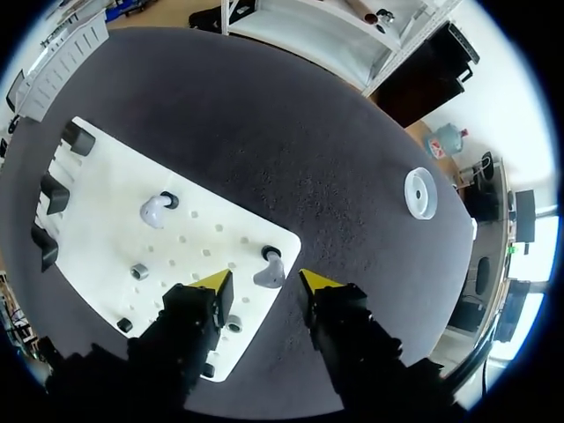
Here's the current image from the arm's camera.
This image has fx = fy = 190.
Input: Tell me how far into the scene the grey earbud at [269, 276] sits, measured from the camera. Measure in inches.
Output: 3.8 inches
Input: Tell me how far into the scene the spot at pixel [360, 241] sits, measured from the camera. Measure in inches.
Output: 6.0 inches
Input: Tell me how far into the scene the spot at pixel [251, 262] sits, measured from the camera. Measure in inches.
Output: 5.1 inches
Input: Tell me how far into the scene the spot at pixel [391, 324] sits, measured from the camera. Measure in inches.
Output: 5.9 inches
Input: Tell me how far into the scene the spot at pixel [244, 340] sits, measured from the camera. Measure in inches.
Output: 4.7 inches
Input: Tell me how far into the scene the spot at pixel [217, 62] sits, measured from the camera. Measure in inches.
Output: 6.0 inches
